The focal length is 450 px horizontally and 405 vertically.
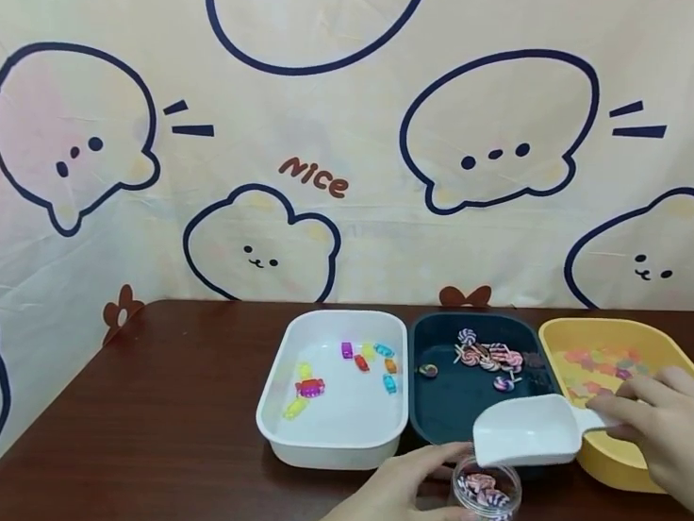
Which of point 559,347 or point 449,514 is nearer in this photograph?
point 449,514

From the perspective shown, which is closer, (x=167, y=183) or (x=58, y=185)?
(x=58, y=185)

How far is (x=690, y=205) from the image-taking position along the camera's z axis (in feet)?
2.104

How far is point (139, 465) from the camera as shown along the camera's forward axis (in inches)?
19.98

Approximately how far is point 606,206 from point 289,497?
610 millimetres

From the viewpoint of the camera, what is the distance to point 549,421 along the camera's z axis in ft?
1.117

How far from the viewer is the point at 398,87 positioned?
2.073 feet

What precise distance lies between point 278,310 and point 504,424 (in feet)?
1.676

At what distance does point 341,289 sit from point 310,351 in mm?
161

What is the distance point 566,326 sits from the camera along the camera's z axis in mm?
638

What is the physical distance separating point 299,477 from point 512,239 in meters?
0.494

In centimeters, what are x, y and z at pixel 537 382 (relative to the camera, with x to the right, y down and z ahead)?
(24.5, 17.4, 57.0)

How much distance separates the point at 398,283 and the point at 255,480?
1.338ft

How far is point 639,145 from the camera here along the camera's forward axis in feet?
2.067

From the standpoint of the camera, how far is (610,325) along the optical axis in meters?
0.613

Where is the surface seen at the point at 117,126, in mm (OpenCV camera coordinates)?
(-341, -220, 683)

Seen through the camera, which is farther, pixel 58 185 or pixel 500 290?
pixel 500 290

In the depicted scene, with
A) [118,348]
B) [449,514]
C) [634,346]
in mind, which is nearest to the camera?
[449,514]

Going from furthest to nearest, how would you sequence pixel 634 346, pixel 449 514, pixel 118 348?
pixel 118 348 → pixel 634 346 → pixel 449 514

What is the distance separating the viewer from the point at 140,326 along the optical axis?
2.485 ft

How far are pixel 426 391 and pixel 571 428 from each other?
27.5 centimetres

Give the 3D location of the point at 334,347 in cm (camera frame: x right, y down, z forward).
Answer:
(-1.9, 14.3, 67.0)

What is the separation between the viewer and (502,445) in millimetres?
346
